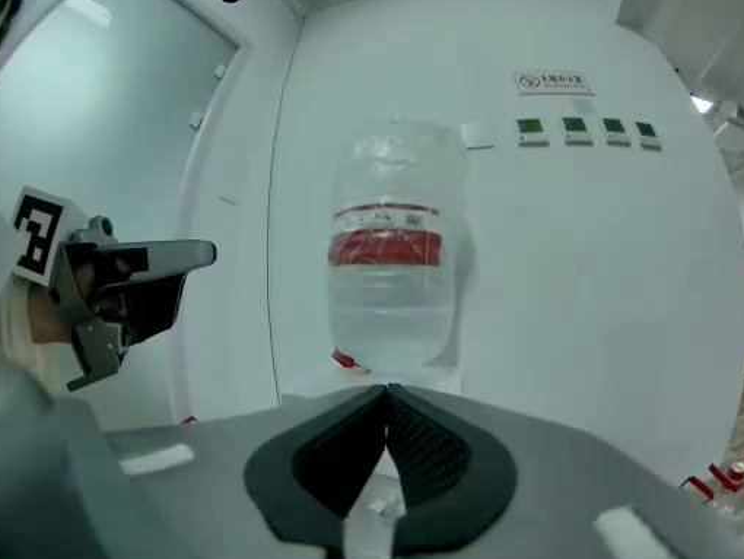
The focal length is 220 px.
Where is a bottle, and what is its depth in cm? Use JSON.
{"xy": [397, 196], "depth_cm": 35.5}
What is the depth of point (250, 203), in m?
0.86
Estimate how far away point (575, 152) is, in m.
0.47
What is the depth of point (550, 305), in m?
0.46
